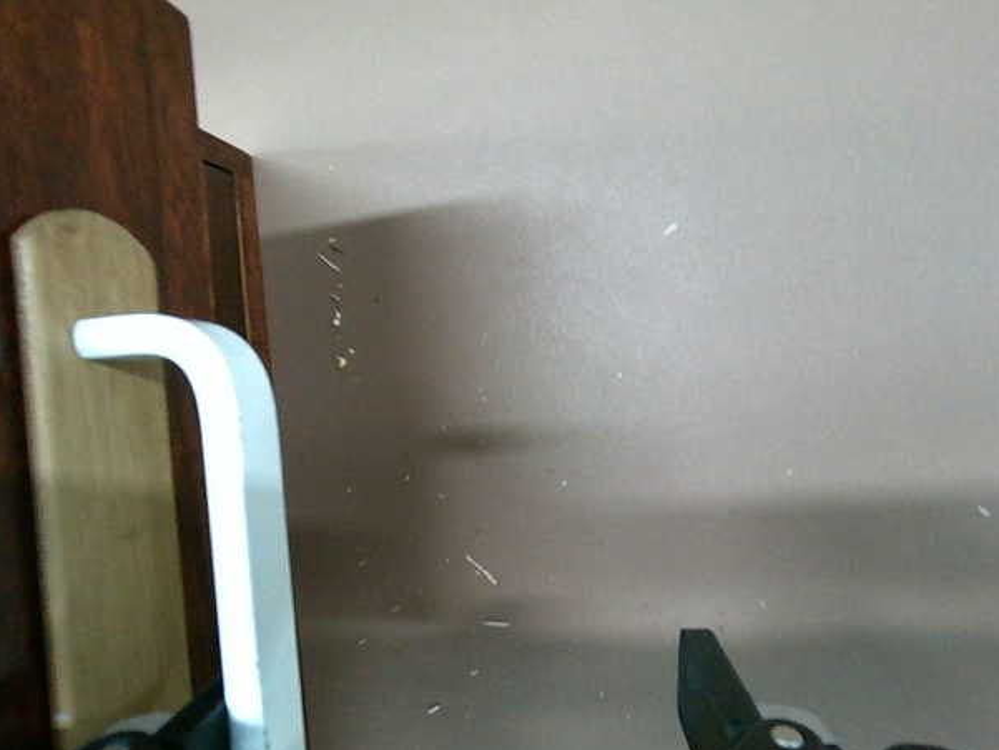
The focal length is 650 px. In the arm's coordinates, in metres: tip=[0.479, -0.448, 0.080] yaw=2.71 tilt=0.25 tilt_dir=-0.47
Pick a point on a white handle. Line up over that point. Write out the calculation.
White handle: at (228, 531)
Spot straight below the gripper: (564, 549)
Offset right in the picture ≈ -0.029 m
Offset up in the picture ≈ 0.045 m
Picture right, in the arm's axes = (cos(yaw), sin(yaw)) = (cos(2.71), sin(2.71)) = (-0.908, 0.418)
Picture up, in the arm's axes = (-sin(yaw), cos(yaw)) = (-0.418, -0.908)
Move = offset right × picture right + offset up × picture up = -0.029 × (-0.908, 0.418) + 0.045 × (-0.418, -0.908) = (0.008, -0.053) m
New position = tip + move = (0.479, -0.448) + (0.008, -0.053) = (0.487, -0.501) m
Length of the move = √(0.008² + (-0.053)²) = 0.054 m
Lined up before the move (within 0.02 m)? 0.054 ≥ 0.02, so no
